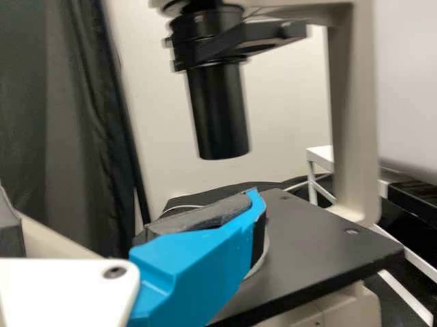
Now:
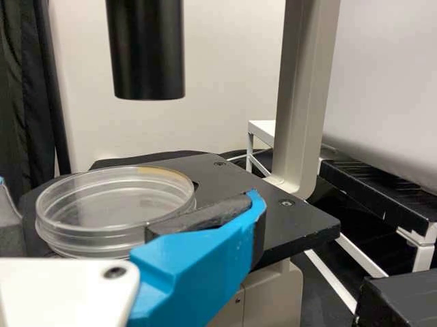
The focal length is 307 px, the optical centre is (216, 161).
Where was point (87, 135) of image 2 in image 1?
[159, 176]
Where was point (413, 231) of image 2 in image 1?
out of view
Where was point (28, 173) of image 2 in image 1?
[114, 214]
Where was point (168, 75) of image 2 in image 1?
[237, 137]
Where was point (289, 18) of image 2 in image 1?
[333, 68]
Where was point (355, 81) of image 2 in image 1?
[408, 106]
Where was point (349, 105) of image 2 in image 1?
[406, 129]
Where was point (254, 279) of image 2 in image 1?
[328, 303]
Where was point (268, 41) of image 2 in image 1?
[317, 69]
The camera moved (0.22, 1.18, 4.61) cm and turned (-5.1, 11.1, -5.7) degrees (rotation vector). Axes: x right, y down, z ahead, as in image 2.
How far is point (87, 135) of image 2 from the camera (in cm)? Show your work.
In image 1: (159, 176)
Lens distortion: small
Without the rotation = (159, 176) rotated by (5.1, -11.1, 5.7) degrees = (94, 140)
Parallax in x = 94 - 87 = 7 px, too small to triangulate
Estimated depth ≈ 82.2 cm
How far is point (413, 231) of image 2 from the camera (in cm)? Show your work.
In image 1: out of view, so can't triangulate
Estimated depth ≈ 27.9 cm
